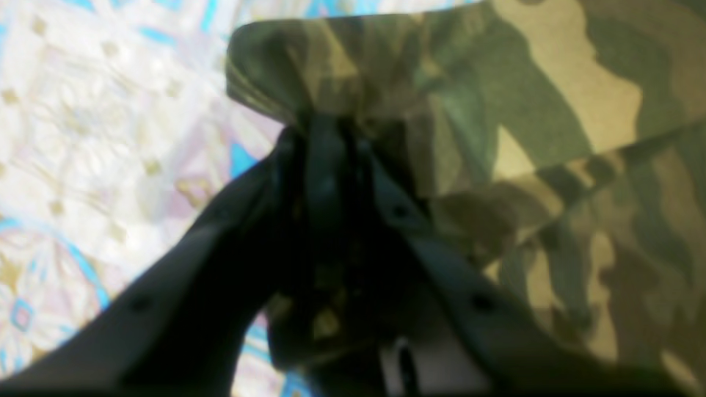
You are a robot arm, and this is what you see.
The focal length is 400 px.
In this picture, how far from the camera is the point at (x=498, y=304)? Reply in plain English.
Looking through the camera, the point at (x=498, y=304) is about 0.068 metres away.

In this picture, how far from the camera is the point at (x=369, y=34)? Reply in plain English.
Looking through the camera, the point at (x=369, y=34) is about 0.133 metres away.

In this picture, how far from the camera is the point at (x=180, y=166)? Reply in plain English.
Looking through the camera, the point at (x=180, y=166) is about 0.161 metres away.

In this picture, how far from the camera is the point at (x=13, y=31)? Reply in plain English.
Looking through the camera, the point at (x=13, y=31) is about 0.160 metres away.

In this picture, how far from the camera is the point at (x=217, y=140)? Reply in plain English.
Looking through the camera, the point at (x=217, y=140) is about 0.157 metres away.

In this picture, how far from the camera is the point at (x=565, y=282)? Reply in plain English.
Looking through the camera, the point at (x=565, y=282) is about 0.139 metres away.

